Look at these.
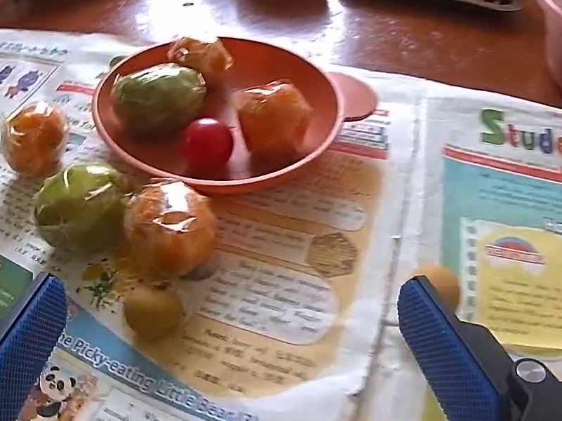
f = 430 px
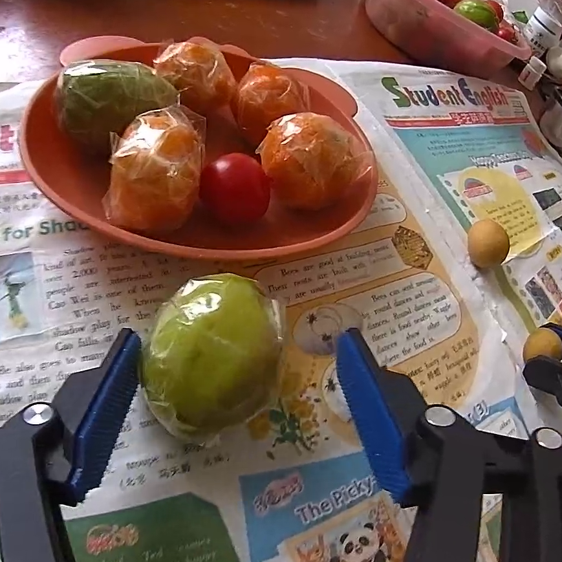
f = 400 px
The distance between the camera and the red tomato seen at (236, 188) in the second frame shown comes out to 15.1 cm.
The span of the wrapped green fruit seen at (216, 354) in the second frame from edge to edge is 3.8 cm.
